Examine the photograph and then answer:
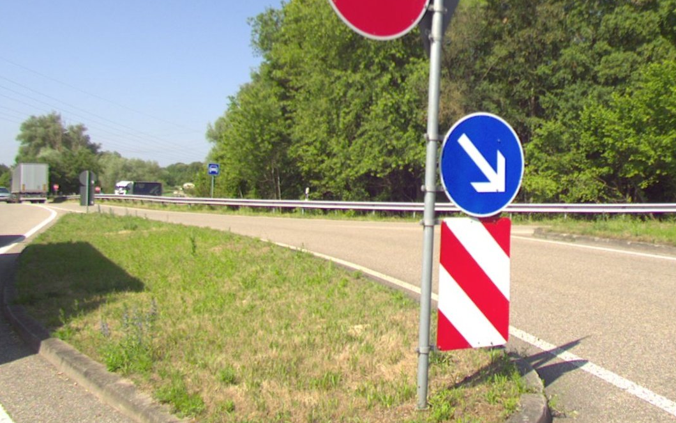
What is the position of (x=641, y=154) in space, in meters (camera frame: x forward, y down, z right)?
(28.33, -2.55, 14.18)

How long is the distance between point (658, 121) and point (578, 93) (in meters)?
5.11

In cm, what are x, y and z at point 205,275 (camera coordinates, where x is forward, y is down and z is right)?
(935, 87, -184)

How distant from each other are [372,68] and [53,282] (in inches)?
1191

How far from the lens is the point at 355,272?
887 cm

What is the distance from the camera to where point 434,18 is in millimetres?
3491

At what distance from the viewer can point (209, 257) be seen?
1174 cm

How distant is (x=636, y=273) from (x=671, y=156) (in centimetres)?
1891

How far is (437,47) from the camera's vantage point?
3256 cm

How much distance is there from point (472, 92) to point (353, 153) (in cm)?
704

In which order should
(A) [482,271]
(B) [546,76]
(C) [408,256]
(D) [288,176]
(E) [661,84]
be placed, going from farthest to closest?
(D) [288,176], (B) [546,76], (E) [661,84], (C) [408,256], (A) [482,271]

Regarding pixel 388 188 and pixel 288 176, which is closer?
pixel 388 188

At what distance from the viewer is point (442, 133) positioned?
33.1 meters

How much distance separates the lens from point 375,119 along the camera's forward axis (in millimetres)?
31119

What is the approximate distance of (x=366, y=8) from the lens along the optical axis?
328cm

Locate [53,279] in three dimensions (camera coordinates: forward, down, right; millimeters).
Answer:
(9462, 904, -3923)

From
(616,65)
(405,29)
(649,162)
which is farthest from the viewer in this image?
(616,65)

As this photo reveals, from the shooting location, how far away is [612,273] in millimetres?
9293

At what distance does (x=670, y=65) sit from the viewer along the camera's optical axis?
25.5m

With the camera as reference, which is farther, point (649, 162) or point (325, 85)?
point (325, 85)

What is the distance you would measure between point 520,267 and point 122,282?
5.88 m

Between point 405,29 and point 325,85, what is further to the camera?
point 325,85

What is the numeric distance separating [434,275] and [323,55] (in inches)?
1288
